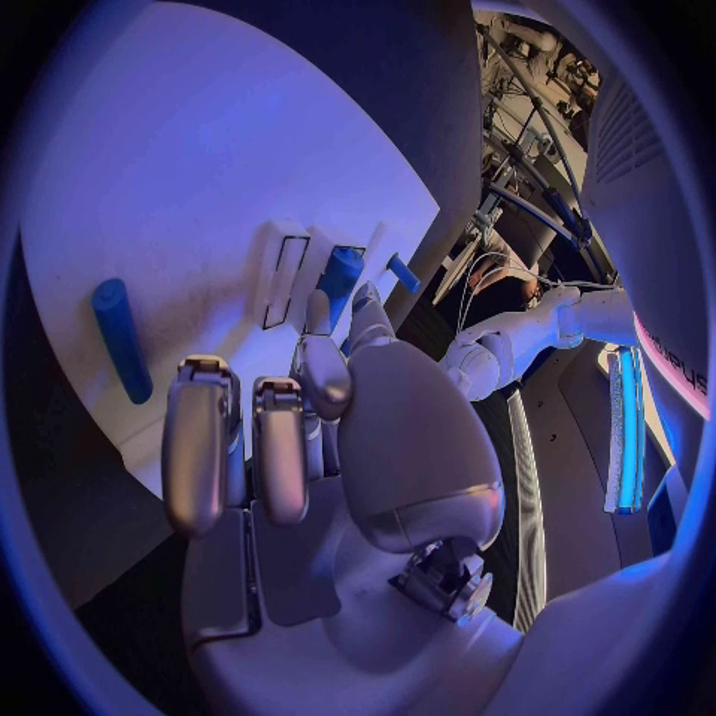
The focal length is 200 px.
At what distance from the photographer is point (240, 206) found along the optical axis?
0.072 m

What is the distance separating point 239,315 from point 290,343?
73 mm

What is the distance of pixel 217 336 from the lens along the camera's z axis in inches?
4.19

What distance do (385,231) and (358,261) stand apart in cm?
8.1

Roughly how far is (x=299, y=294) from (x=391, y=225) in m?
0.122

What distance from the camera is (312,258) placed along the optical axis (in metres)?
0.114

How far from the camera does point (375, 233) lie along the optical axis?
17.3 cm

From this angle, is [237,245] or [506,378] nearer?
[237,245]

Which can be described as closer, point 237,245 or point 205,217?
point 205,217

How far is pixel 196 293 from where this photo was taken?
0.079 m

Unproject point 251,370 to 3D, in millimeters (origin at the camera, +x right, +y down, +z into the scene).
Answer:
(-86, 9, 158)

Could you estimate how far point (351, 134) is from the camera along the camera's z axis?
0.086m

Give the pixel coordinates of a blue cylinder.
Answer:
(121, 339)

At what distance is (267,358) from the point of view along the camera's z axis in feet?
0.550

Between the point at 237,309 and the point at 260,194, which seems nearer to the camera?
the point at 260,194

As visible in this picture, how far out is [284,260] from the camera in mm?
99

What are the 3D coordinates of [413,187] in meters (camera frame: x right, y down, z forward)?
(0.063, -0.138, 0.171)

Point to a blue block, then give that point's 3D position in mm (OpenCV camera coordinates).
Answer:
(340,276), at (-7, -41, 124)
